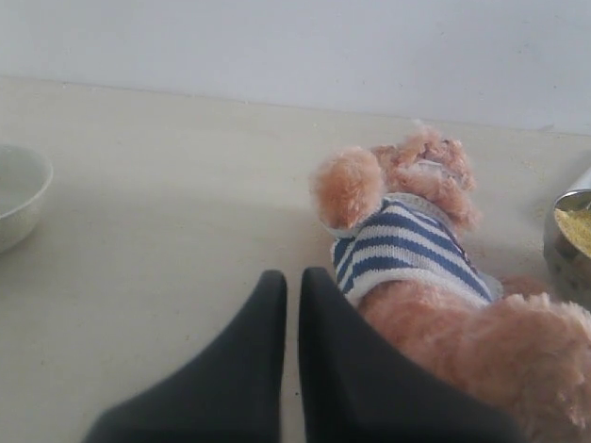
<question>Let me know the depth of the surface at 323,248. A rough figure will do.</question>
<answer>Around 43 cm.</answer>
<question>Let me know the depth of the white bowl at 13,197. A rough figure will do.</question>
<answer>Around 43 cm.</answer>
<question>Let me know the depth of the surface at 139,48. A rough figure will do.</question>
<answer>Around 65 cm.</answer>
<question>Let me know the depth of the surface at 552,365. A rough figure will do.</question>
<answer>Around 17 cm.</answer>
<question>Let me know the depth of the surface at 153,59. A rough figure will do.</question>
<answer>Around 66 cm.</answer>
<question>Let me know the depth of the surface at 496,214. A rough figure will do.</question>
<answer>Around 50 cm.</answer>
